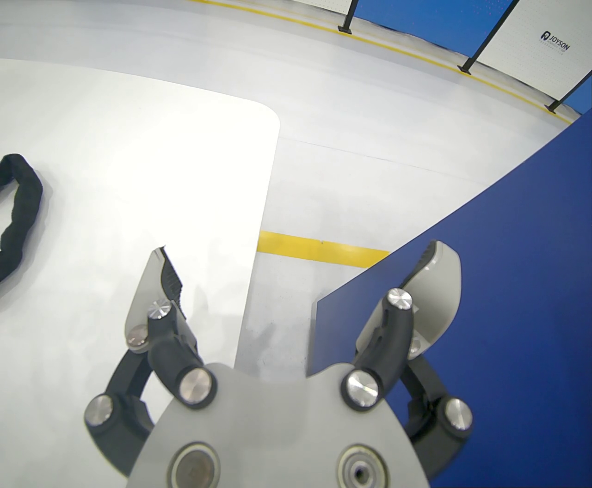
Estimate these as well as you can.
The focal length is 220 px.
### Is the spot at pixel 491,180 at a shallower depth than the spot at pixel 475,438?
No

### Can you tell me which is farther away, the spot at pixel 240,34 or the spot at pixel 156,226?
The spot at pixel 240,34

### Tell me: the spot at pixel 467,142 or the spot at pixel 504,178, which is nearer the camera?
The spot at pixel 504,178

